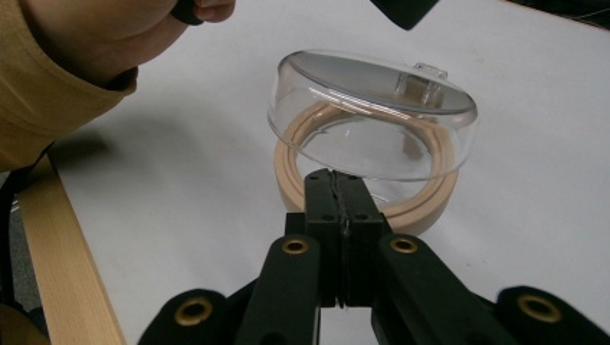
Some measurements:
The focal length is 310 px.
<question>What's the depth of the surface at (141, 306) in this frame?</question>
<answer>0.195 m</answer>
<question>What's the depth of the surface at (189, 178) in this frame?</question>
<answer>0.254 m</answer>
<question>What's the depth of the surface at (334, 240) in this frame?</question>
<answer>0.077 m</answer>
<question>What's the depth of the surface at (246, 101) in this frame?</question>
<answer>0.307 m</answer>
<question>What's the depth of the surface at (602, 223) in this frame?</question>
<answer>0.202 m</answer>
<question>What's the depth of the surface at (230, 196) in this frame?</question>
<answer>0.241 m</answer>
